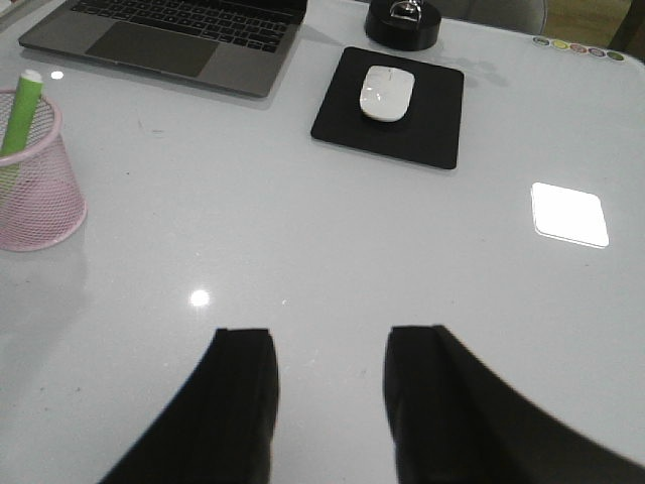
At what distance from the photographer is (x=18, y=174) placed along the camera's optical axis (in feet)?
1.183

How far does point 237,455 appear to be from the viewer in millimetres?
71

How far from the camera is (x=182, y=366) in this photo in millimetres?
362

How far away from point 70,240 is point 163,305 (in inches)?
4.18

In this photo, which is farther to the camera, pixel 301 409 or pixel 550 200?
pixel 550 200

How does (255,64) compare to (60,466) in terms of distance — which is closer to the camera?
(60,466)

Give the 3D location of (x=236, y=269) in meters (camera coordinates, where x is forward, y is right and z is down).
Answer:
(0.421, -0.071, 0.033)

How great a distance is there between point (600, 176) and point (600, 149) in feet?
0.174

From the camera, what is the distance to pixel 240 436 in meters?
0.075

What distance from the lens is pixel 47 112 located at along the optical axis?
1.285 feet

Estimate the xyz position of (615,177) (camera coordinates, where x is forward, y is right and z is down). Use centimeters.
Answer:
(56.1, 33.1, -5.9)

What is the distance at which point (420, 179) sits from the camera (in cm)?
52.2

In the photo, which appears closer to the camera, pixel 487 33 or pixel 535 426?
pixel 535 426

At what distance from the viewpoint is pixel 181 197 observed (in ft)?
1.538

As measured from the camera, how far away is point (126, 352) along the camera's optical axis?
14.31 inches

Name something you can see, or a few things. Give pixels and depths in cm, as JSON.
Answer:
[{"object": "holder", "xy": [29, 186], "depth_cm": 37.2}, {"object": "green marker", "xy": [17, 112], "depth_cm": 37.6}]

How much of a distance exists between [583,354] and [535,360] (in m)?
0.043

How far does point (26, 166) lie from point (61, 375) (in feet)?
0.493
